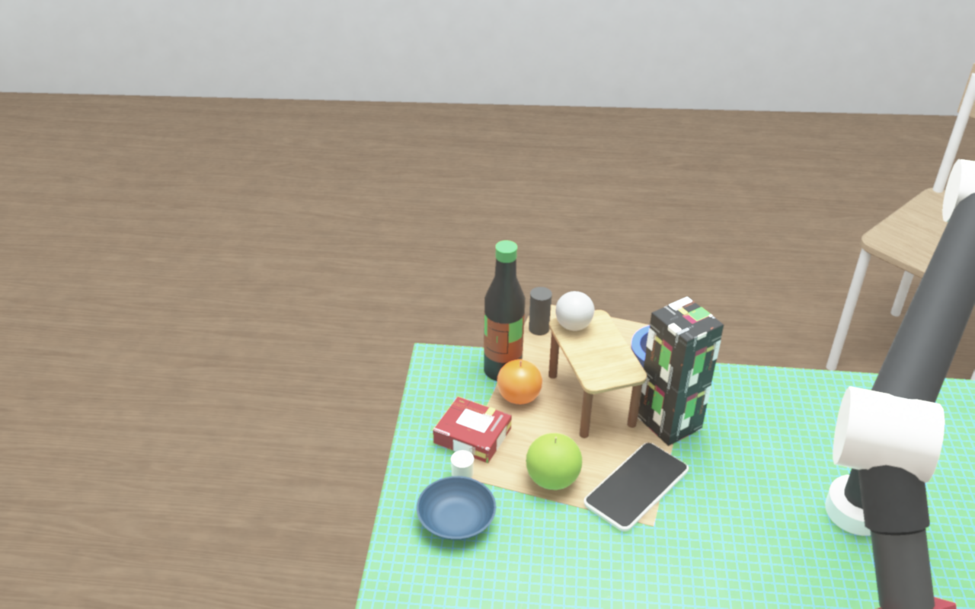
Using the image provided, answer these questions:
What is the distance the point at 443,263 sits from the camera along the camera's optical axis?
130.93 inches

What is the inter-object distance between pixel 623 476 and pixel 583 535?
111mm

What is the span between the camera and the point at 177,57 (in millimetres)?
4153

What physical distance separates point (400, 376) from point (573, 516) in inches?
63.88

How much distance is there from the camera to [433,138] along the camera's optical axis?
4.00 metres

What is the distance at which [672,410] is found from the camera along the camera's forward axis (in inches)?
53.60

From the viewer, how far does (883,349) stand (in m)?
3.00

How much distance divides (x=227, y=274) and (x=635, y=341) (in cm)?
206.9

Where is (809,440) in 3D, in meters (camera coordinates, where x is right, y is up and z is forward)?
(0.463, -0.195, 1.416)

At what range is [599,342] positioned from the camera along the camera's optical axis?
1.42 metres

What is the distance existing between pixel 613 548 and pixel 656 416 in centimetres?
22.1

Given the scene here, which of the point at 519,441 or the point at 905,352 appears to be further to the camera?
the point at 519,441

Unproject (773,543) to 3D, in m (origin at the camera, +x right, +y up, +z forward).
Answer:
(0.369, -0.308, 1.272)

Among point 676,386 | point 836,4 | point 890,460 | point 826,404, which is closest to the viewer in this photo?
point 890,460

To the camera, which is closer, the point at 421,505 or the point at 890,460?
the point at 890,460

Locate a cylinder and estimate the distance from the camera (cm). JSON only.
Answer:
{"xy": [540, 310], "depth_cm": 155.8}

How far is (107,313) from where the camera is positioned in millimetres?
3094

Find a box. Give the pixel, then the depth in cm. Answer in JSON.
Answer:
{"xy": [679, 369], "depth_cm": 131.5}

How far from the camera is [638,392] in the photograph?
1.39 meters
